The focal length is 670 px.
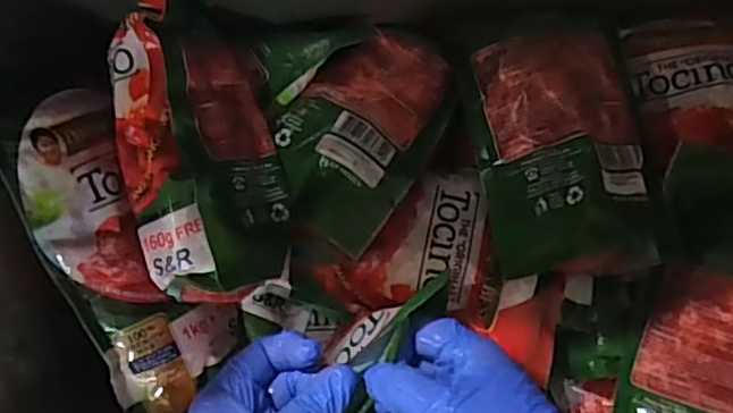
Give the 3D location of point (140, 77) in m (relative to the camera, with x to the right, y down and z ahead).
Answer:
(-0.150, -0.086, 0.448)

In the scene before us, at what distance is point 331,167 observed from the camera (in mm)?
483

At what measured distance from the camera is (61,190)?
0.449 meters

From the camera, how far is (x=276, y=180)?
487 mm

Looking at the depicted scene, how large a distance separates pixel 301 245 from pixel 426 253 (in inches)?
3.61

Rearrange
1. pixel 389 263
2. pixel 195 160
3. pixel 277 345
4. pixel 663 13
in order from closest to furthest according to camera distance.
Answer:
pixel 277 345, pixel 195 160, pixel 389 263, pixel 663 13

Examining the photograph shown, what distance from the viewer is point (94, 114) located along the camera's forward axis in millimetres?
473

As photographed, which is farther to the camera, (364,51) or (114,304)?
(364,51)

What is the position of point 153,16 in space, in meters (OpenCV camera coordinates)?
(-0.139, -0.124, 0.441)

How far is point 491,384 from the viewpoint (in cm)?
31.4

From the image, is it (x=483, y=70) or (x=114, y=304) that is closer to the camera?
(x=114, y=304)

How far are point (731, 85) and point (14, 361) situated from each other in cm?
57.9

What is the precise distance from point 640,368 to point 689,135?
0.183 meters

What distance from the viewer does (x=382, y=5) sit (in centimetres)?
54.1

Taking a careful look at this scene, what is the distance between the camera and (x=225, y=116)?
1.570ft

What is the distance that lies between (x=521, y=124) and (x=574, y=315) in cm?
15.1

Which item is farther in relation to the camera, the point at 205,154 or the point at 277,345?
the point at 205,154

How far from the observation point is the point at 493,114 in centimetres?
52.3

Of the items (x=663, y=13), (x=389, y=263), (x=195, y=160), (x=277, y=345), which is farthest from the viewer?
(x=663, y=13)

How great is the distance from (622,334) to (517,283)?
9.6 centimetres

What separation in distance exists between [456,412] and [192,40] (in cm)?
31.2

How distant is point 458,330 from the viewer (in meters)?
0.346

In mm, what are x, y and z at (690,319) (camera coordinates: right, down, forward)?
(231, 80, 480)
